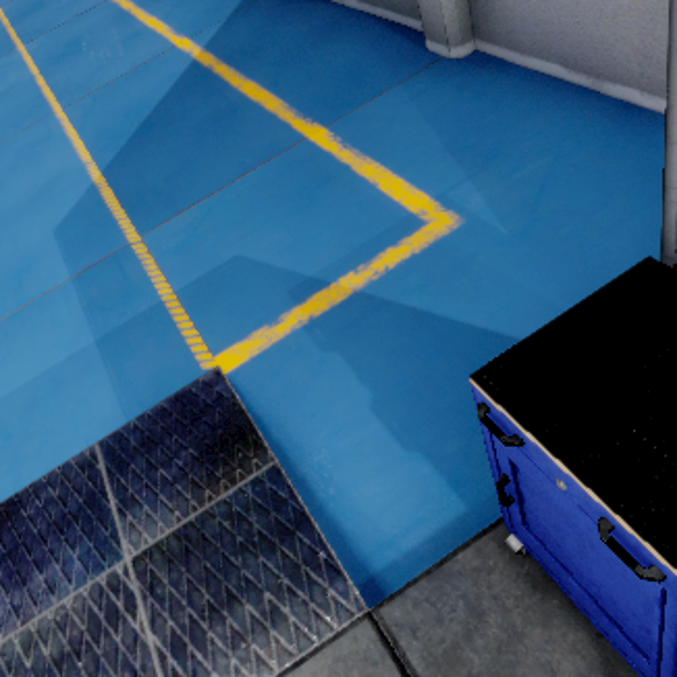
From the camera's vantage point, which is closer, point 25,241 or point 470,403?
point 470,403

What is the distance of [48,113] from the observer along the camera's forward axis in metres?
8.63

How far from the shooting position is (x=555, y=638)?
3.05 metres

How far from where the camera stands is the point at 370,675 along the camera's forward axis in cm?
310

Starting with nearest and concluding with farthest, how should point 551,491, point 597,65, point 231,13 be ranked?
point 551,491 → point 597,65 → point 231,13

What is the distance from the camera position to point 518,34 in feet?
19.4

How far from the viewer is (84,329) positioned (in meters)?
5.35

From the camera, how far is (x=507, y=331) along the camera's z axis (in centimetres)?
431

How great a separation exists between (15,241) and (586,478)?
6.23m

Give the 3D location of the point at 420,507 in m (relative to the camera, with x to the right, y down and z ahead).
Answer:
(0.39, 0.84, 3.74)

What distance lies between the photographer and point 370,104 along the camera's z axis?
6420 mm

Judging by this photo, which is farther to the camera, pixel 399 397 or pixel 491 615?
pixel 399 397

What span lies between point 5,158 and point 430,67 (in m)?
5.55

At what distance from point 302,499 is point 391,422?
0.68 meters

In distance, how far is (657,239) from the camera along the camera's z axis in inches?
176

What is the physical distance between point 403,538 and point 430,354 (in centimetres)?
117

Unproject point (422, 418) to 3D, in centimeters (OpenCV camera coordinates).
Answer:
(45, 43, 407)

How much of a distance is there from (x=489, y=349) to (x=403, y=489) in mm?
1022

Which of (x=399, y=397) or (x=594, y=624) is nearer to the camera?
(x=594, y=624)

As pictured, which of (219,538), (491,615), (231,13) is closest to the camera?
(491,615)

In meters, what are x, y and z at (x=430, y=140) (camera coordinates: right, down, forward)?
(0.78, -1.75, 5.78)

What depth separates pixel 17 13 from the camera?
507 inches

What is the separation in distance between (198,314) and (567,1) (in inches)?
150
